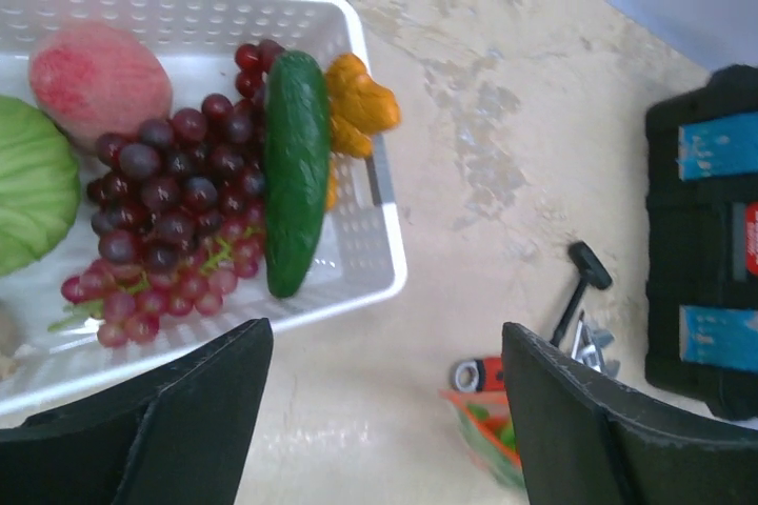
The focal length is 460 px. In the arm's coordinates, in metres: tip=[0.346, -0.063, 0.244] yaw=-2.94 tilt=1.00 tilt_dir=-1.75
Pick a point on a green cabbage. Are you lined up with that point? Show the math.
Green cabbage: at (16, 162)
Spot straight below the gripper: (246, 300)
Gap right in the picture ≈ -0.125 m
Gap up in the picture ≈ 0.072 m
Picture right, in the arm's axes = (cos(yaw), sin(yaw)) = (cos(-2.94), sin(-2.94)) = (-0.980, -0.200)
Picture up, in the arm's axes = (-sin(yaw), cos(yaw)) = (0.200, -0.980)
Move = gap right × picture right + gap up × picture up = -0.125 × (-0.980, -0.200) + 0.072 × (0.200, -0.980) = (0.137, -0.046) m
Goal = tip + move = (0.346, -0.063) + (0.137, -0.046) = (0.483, -0.109) m
Distance to move = √(0.137² + (-0.046)²) = 0.145 m
Lined up (within 0.02 m)? 0.145 ≥ 0.02, so no
